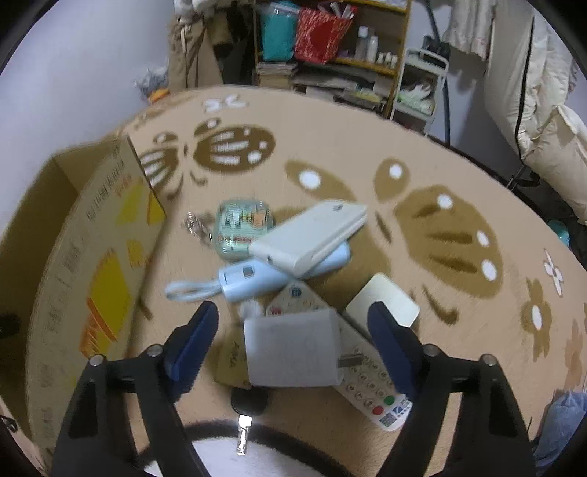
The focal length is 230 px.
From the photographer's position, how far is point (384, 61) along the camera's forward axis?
2.293 feet

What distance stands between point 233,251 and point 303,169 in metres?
0.138

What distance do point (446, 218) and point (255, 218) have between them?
21.9cm

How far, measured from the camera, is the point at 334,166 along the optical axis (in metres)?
0.266

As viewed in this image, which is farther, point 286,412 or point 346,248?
point 346,248

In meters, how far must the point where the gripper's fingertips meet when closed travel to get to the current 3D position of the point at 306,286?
0.048

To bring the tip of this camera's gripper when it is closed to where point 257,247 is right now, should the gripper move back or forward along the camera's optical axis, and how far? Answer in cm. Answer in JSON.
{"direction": "forward", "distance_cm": 3.7}

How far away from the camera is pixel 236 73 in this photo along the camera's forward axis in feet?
3.134

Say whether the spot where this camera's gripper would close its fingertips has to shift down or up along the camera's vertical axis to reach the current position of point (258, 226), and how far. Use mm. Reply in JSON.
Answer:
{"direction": "up", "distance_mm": 51}

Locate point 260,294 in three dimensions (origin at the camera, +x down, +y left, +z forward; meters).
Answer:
(0.040, 0.026, 0.178)

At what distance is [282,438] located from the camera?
123mm

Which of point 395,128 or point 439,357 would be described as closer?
point 439,357

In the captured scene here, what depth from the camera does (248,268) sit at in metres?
0.173

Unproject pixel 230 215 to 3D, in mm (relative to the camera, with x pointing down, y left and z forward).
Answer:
(-25, 54, 193)

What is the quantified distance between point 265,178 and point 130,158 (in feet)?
0.490

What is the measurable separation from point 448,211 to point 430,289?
116 mm

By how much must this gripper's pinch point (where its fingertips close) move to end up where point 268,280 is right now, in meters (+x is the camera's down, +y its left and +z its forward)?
(-0.009, 0.020, 0.042)

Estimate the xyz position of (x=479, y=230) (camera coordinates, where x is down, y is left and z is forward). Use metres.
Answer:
(-0.017, -0.242, 0.219)

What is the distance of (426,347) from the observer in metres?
0.070

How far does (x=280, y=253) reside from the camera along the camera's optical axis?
5.99 inches

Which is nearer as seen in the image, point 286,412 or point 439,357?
point 439,357

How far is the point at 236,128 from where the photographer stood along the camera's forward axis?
1.007 feet

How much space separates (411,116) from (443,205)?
95.2 centimetres

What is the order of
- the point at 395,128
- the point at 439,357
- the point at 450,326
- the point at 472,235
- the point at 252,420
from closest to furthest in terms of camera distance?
1. the point at 439,357
2. the point at 252,420
3. the point at 450,326
4. the point at 472,235
5. the point at 395,128

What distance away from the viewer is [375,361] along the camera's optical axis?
0.457ft

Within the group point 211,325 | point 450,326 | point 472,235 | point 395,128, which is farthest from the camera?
point 395,128

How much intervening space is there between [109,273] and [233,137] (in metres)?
0.245
